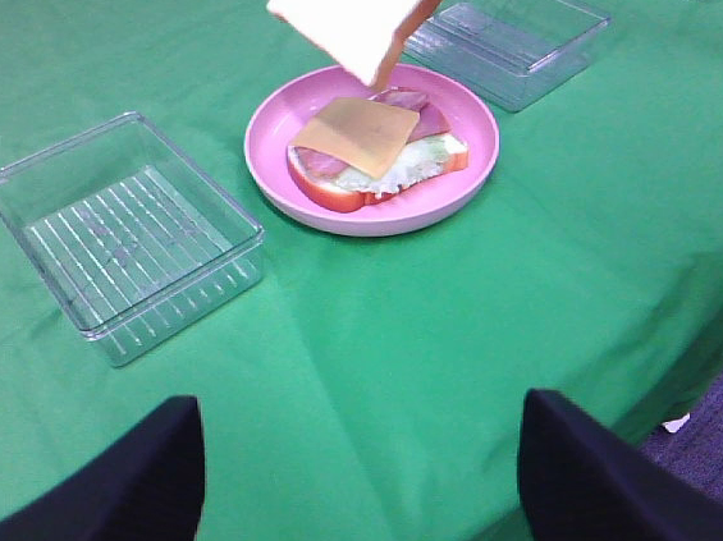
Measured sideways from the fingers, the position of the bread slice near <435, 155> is 3 in right.
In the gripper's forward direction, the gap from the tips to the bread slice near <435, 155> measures 16 in.
